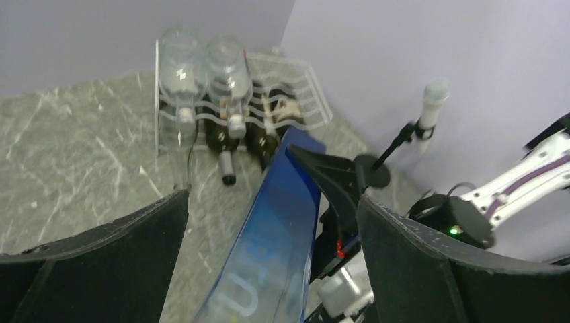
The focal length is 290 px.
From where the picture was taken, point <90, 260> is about 7 centimeters away.
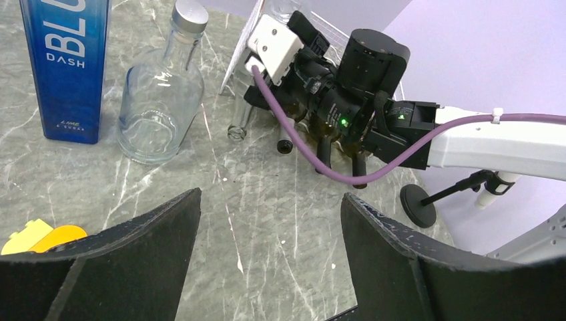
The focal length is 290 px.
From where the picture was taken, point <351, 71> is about 32 centimeters away.
